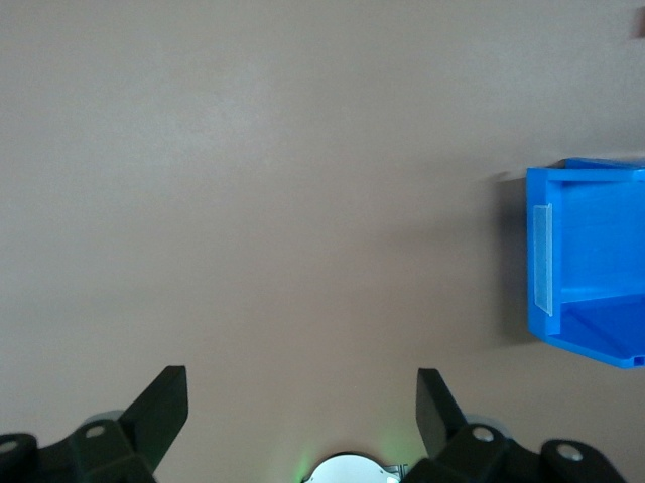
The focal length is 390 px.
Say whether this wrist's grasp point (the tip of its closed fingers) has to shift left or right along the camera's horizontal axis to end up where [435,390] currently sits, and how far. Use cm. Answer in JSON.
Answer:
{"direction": "right", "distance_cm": 4.7}

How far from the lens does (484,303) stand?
0.602 metres

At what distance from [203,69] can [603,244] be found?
631mm

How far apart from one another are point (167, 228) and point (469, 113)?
46.8cm

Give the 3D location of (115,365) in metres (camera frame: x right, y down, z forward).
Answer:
(-0.354, 0.202, 0.653)

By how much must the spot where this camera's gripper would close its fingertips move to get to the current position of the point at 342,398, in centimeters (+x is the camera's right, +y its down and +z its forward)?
(3.8, 19.5, 48.9)

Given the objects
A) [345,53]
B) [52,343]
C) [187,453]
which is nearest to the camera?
[345,53]

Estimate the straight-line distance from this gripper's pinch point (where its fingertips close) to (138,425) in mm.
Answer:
67

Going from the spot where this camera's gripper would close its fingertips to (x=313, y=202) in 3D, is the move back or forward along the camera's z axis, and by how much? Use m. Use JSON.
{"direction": "forward", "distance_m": 0.410}

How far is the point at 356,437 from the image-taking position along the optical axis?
67.1cm

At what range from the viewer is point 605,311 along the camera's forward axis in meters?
0.581

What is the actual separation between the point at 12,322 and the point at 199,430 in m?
0.357

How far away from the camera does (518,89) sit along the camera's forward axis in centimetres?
52.4

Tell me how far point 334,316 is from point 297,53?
1.268ft

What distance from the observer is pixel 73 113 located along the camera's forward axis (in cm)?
55.4

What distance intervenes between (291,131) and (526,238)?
37.8 cm

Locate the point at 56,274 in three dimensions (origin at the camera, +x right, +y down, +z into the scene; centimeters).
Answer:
(-42.7, 4.5, 61.6)

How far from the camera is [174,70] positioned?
21.16 inches

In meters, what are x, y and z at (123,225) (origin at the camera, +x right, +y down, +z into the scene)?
(-0.308, -0.030, 0.593)

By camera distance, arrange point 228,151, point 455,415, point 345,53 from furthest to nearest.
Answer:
1. point 228,151
2. point 345,53
3. point 455,415

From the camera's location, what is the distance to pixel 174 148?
22.13 inches

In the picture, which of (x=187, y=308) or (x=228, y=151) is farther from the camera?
(x=187, y=308)

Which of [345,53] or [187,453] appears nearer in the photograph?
[345,53]

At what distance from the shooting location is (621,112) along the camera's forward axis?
20.63 inches

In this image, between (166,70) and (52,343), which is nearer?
(166,70)

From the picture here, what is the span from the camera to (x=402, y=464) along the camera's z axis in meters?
0.682

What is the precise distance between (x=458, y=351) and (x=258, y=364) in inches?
12.76
